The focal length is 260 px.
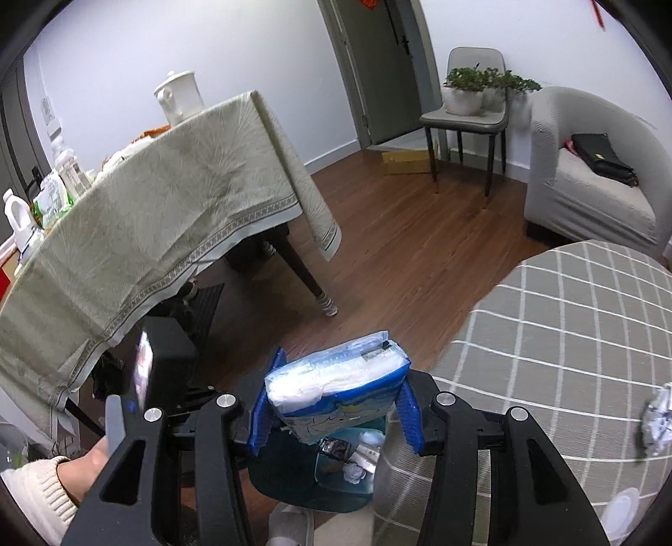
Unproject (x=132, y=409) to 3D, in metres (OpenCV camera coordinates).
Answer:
(-0.128, 0.079, 0.110)

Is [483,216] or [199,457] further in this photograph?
[483,216]

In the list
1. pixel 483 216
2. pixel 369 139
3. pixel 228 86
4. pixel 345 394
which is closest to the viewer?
pixel 345 394

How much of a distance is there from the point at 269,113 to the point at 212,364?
2.813ft

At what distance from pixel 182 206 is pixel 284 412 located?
46.1 cm

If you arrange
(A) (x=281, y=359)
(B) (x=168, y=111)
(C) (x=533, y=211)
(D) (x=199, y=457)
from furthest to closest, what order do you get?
(C) (x=533, y=211), (B) (x=168, y=111), (A) (x=281, y=359), (D) (x=199, y=457)

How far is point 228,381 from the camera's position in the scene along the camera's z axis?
31.56 inches

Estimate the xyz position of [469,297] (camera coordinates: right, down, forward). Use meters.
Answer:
(0.450, 0.048, 0.786)

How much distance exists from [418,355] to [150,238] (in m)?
0.729

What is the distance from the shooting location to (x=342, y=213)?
1.363 metres

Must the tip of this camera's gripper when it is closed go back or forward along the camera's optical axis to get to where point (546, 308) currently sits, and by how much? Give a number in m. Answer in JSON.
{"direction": "forward", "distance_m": 0.030}

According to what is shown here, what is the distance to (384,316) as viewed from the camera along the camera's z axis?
83.6 cm

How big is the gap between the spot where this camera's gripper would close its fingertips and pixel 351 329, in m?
0.717

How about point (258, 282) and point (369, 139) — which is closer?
point (258, 282)

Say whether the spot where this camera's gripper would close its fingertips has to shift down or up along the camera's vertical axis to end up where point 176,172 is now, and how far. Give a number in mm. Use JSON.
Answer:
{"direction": "up", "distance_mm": 236}

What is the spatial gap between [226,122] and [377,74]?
7.085 feet

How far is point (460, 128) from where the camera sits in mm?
917

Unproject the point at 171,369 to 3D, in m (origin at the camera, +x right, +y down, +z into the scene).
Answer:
(-0.096, 0.051, 0.123)

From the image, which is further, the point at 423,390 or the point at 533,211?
the point at 533,211

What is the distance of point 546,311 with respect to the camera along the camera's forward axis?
0.519 ft

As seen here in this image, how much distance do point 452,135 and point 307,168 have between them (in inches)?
44.43

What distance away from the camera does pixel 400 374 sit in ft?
0.284

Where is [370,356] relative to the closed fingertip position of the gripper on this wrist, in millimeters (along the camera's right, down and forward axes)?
(11, -10, -40)

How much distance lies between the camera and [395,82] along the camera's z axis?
186.4cm

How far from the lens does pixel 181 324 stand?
89.2 centimetres

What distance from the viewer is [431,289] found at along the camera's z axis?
85.8 centimetres

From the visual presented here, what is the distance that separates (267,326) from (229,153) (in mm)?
667
